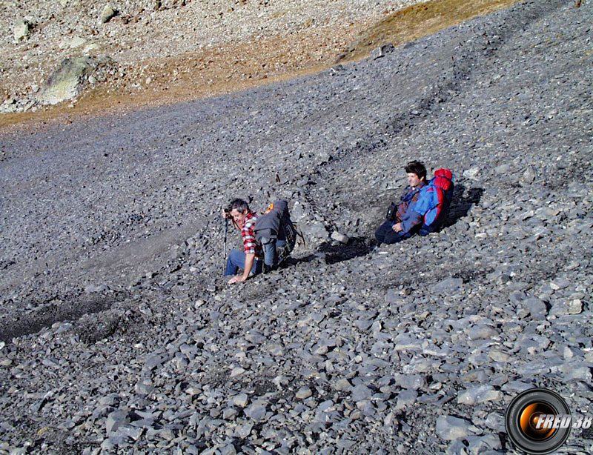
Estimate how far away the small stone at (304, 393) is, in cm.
518.8
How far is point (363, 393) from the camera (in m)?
4.988
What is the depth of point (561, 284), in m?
6.094
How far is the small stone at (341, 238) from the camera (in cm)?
960.2
